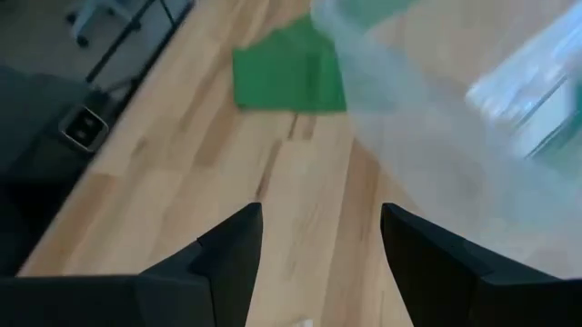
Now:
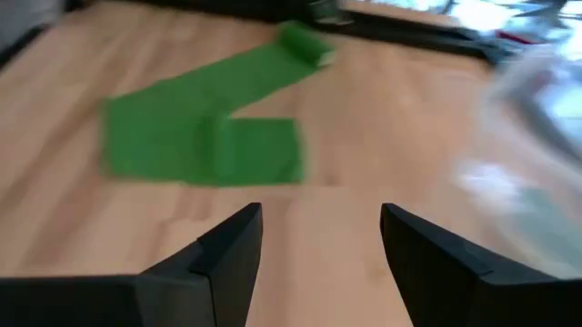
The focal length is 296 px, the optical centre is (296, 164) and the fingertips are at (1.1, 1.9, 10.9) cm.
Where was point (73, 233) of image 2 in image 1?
[218, 150]
